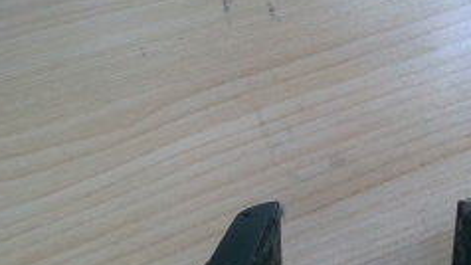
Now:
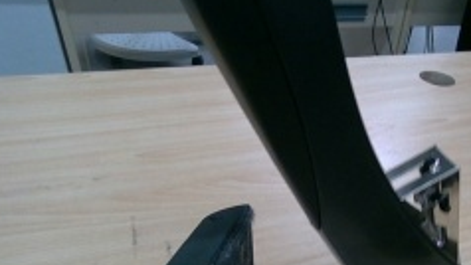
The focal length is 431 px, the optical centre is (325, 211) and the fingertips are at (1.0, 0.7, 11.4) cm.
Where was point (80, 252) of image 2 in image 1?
[161, 28]
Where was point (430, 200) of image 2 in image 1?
out of view
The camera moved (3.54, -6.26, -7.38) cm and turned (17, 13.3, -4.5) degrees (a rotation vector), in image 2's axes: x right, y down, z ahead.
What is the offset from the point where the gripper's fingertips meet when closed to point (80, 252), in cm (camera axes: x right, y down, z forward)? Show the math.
Same point in image 1: (161, 28)
Lens distortion: small
Corrected for the turn = (161, 28) rotated by (-17, -13.3, 4.5) degrees = (65, 137)
Shift in y = 137 - 252 = -115 px
Pixels from centre = 137 - 211 = -74 px
Depth = (focal length × move down - pixels from centre × move ahead) / shift = (431 × (-6.26) - (-74) × (-7.38)) / (-115) = (-2698.06 - 546.12) / (-115) = -3244.18 / (-115) = 28.2 cm
Right of the camera ≈ -16.2 cm
Down from the camera ≈ 2.7 cm
From the fingertips = (right, down, depth) - fingertips = (-16.2, 2.7, 28.2) - (1.0, 0.7, 11.4) = (-17.2, 2.0, 16.8) cm
Between the fingers? no
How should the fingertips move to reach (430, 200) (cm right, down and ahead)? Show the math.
Same point in image 1: out of view, so can't triangulate
Depth by eye ≈ 14.0 cm
Right of the camera = (x - centre x) × depth / focal length = (430 - 325) × 14.0 / 431 = 3.4 cm
Down from the camera = (y - centre y) × depth / focal length = (200 - 211) × 14.0 / 431 = -0.4 cm
From the fingertips = (right, down, depth) - fingertips = (3.4, -0.4, 14.0) - (1.0, 0.7, 11.4) = (2.4, -1.1, 2.6) cm
Between the fingers? no
